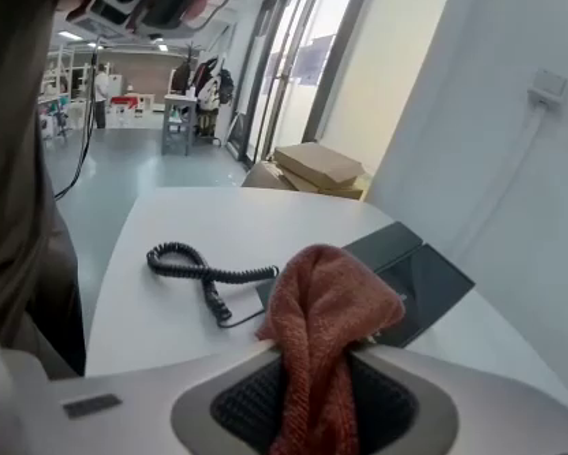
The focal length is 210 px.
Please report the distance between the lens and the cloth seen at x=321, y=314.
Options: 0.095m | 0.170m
0.095m
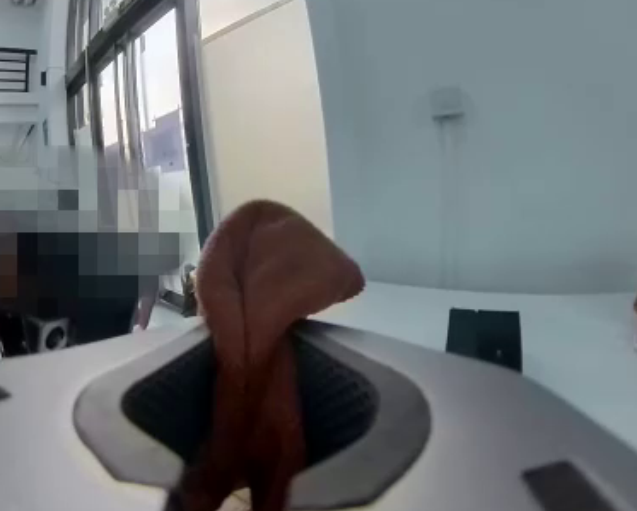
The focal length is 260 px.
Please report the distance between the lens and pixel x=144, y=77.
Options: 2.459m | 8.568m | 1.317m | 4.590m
1.317m
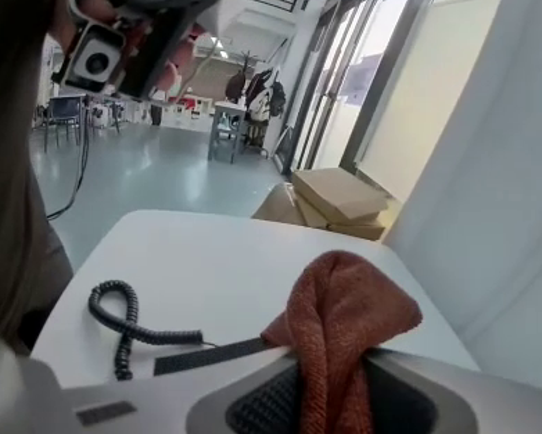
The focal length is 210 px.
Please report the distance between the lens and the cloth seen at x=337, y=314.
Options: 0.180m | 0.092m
0.092m
